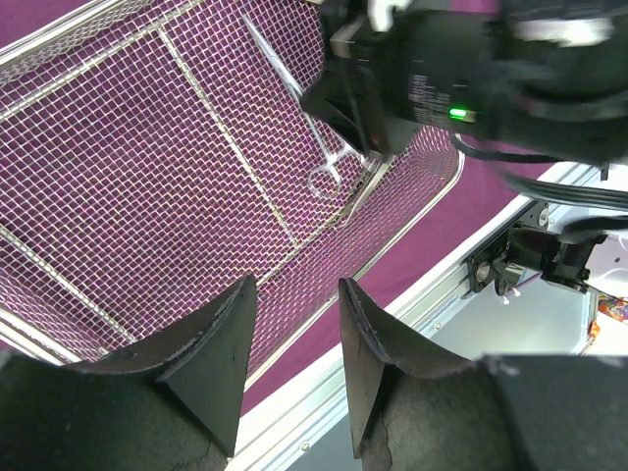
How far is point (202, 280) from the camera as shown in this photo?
0.320m

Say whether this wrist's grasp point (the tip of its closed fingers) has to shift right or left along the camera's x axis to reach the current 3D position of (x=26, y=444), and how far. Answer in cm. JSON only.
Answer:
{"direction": "left", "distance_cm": 2.1}

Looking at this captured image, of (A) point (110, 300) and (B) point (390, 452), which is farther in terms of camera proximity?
(A) point (110, 300)

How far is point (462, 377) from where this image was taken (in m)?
0.038

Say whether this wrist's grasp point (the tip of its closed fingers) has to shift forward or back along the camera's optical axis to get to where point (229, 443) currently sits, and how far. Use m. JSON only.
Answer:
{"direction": "back", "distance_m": 0.047}

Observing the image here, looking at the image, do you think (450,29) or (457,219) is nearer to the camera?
(450,29)

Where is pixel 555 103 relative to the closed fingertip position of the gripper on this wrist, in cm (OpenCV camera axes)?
(10.3, -7.2, 0.5)

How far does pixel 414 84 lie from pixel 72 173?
0.218 m

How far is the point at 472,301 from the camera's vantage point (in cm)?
58.2

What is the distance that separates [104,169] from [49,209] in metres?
0.042

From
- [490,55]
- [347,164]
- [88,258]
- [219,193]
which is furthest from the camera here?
[347,164]

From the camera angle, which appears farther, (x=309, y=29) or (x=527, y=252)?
(x=527, y=252)

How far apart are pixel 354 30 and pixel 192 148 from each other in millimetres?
152

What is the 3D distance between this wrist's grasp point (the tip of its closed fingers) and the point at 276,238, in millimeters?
204

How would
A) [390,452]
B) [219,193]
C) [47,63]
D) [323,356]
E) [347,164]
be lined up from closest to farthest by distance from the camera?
[390,452], [47,63], [219,193], [347,164], [323,356]

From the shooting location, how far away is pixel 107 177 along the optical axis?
260 millimetres

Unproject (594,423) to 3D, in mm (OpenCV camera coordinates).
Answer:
(22, 14, 29)

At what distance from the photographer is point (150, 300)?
30.1cm

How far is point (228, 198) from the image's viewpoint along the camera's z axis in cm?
31.3

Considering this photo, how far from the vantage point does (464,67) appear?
175mm

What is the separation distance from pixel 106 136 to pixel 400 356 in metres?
0.252

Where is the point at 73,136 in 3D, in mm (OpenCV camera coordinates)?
(-152, -65, 242)

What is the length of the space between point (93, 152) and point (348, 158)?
215 millimetres

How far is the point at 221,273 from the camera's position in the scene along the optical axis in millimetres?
329

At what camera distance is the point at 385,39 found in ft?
0.611

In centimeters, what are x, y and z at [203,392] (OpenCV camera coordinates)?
(-2.2, 3.1, 7.8)

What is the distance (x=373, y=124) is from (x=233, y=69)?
128 mm
